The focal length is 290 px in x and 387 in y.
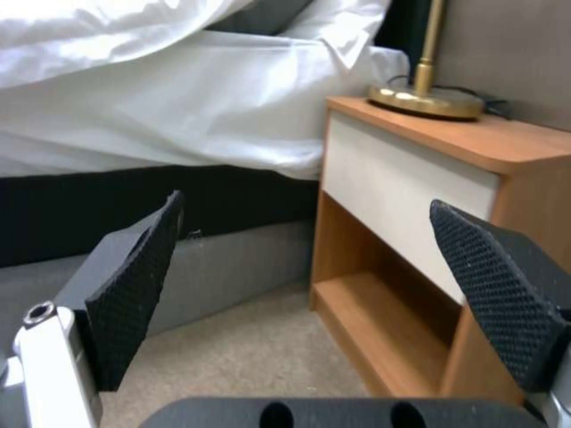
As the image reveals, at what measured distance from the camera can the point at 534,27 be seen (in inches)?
23.36

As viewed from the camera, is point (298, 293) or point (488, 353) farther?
point (298, 293)

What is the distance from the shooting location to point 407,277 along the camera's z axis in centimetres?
79.8

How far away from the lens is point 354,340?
617 millimetres

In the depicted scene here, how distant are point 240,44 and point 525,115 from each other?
609 millimetres

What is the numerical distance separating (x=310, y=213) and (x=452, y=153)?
1.415 ft

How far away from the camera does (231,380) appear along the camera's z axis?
60.1cm

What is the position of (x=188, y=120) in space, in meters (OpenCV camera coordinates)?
(-0.186, -0.130, 0.542)

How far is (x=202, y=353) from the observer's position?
2.118ft

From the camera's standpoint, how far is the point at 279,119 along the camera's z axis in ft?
2.004

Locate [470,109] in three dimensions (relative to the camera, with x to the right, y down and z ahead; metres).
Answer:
(0.317, -0.134, 0.498)

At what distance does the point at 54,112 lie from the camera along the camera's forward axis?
0.448m

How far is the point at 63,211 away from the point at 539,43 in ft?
3.107

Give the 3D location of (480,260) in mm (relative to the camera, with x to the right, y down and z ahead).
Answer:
(64, 12, 96)

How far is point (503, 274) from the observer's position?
0.086 metres

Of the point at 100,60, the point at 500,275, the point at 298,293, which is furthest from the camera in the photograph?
the point at 298,293

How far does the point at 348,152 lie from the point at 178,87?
0.332 meters

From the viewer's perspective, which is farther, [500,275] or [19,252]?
[19,252]

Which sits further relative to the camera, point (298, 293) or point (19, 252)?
point (298, 293)

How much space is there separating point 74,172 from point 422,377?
0.696 meters

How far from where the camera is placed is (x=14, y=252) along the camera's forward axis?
19.90 inches

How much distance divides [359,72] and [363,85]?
0.025 meters

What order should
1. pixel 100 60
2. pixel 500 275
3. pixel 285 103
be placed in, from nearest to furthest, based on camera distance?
pixel 500 275 → pixel 100 60 → pixel 285 103
